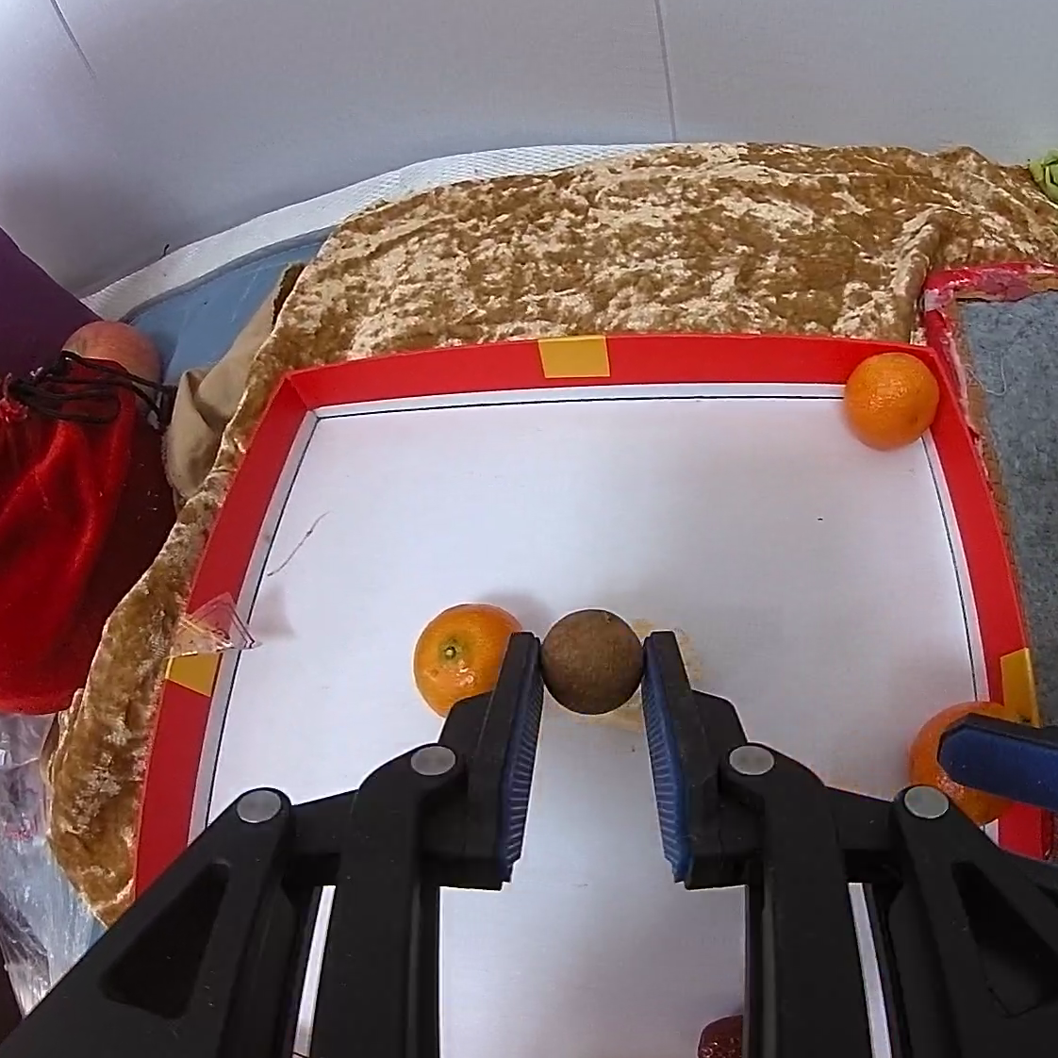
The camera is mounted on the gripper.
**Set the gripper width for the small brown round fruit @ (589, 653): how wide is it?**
0.020 metres

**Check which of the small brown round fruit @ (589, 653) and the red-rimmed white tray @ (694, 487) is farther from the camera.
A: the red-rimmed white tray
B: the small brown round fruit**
A

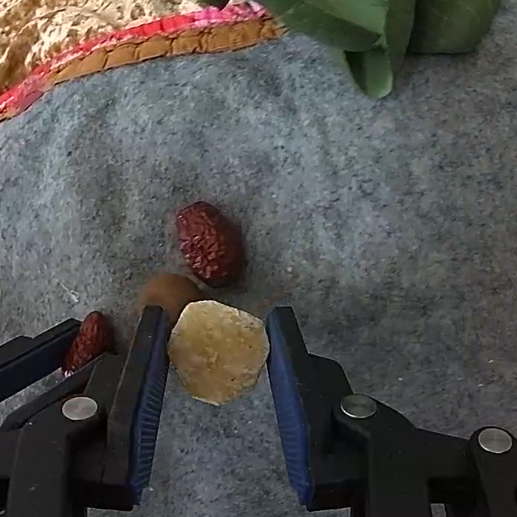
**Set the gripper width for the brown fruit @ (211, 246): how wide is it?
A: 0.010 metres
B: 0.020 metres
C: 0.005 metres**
B

